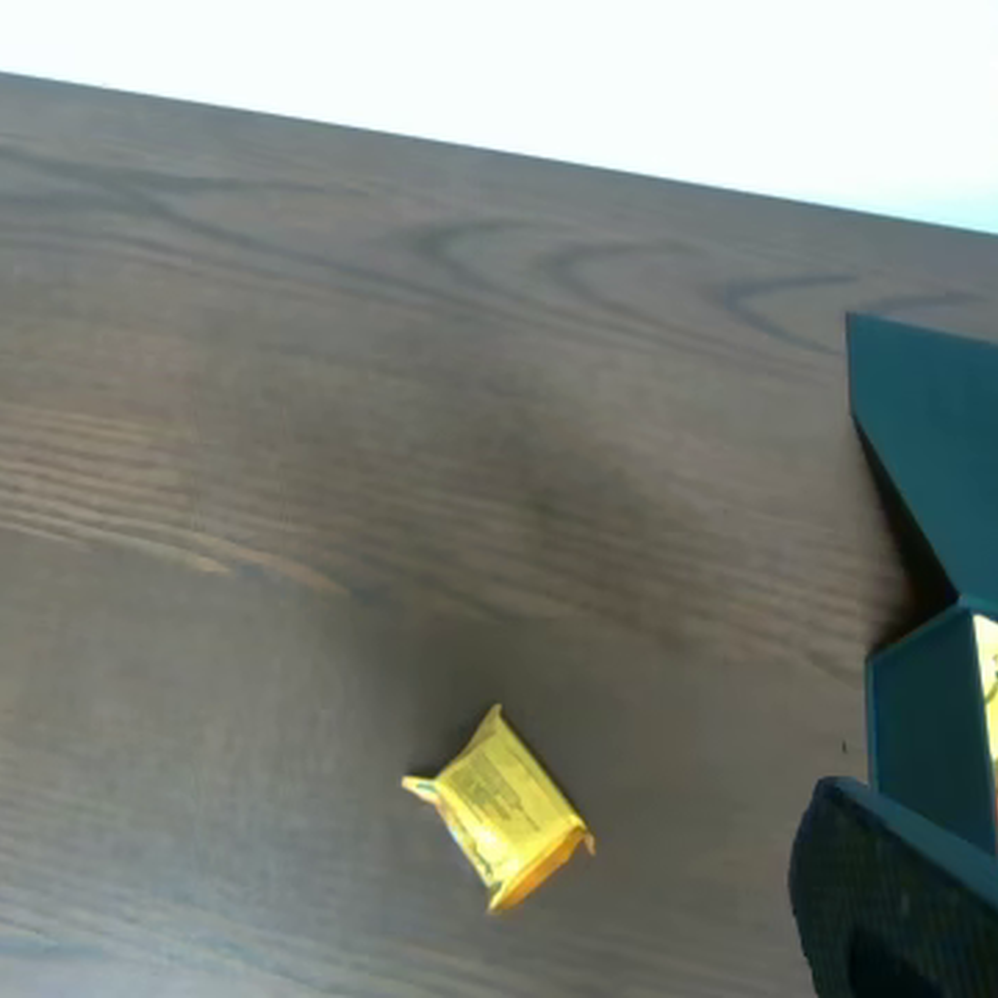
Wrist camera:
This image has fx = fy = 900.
How much approach distance remains between the fingertips and the crinkled yellow-green foil packet?
A) 0.399 m B) 0.219 m
Answer: B)
Give the horizontal offset in the image from the fingertips to the crinkled yellow-green foil packet.
A) 0.061 m to the left B) 0.061 m to the right
Answer: B)
Teleop question: on the wrist feed, do I drive up or down to aim at the crinkled yellow-green foil packet?
A) up B) down
Answer: B)
